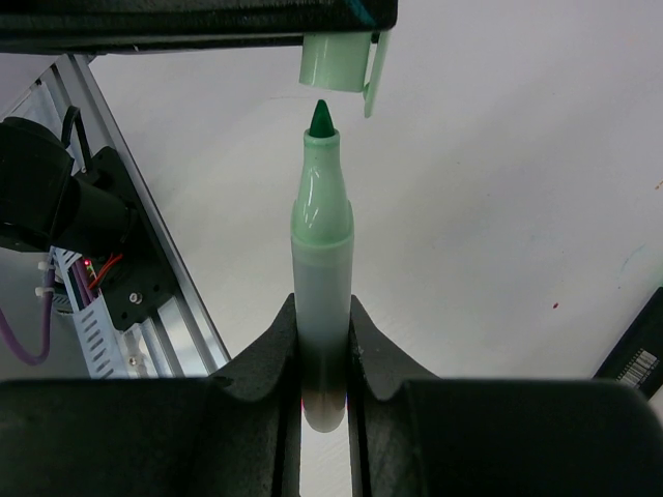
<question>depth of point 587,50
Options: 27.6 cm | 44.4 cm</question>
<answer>27.6 cm</answer>
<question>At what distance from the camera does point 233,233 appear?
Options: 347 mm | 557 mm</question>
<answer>347 mm</answer>
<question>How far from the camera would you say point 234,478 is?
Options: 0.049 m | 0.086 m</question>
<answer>0.049 m</answer>
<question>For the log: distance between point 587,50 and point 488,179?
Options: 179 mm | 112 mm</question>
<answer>112 mm</answer>
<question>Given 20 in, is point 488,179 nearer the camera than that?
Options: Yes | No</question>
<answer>Yes</answer>
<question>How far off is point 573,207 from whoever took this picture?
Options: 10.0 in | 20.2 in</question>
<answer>10.0 in</answer>
